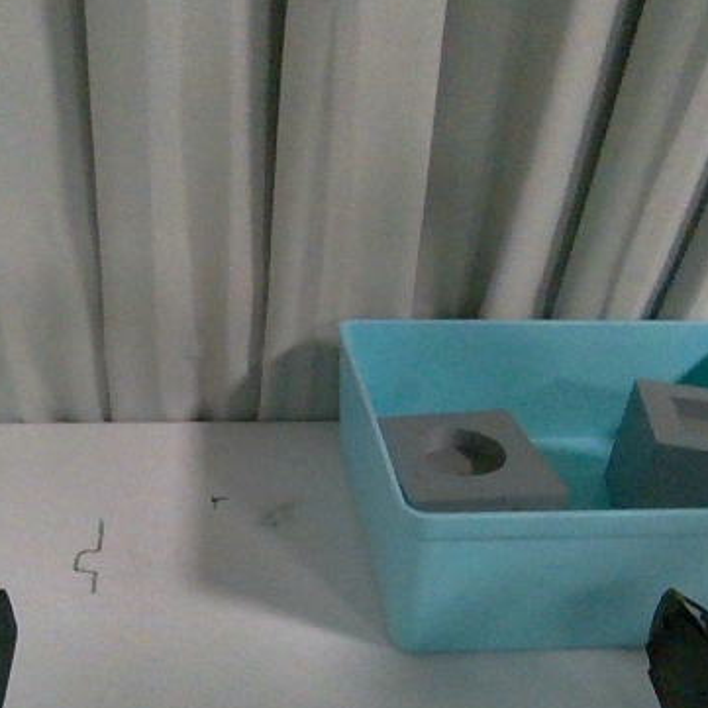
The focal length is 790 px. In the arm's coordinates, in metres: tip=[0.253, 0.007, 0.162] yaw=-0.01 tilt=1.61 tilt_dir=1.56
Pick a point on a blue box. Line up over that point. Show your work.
Blue box: at (573, 579)
Spot straight below the gripper: below the picture
Offset right in the picture ≈ 0.170 m
Offset up in the picture ≈ 0.243 m
Picture right, in the arm's axes = (cos(yaw), sin(yaw)) = (cos(-0.01), sin(-0.01)) = (1.000, -0.010)
Picture up, in the arm's axes = (-sin(yaw), cos(yaw)) = (0.010, 1.000)
Move = offset right × picture right + offset up × picture up = 0.170 × (1.000, -0.010) + 0.243 × (0.010, 1.000) = (0.172, 0.241) m
Goal = tip + move = (0.253, 0.007) + (0.172, 0.241) = (0.425, 0.248) m
Length of the move = √(0.172² + 0.241²) = 0.296 m
Lined up before moving (within 0.02 m)? 0.296 ≥ 0.02, so no
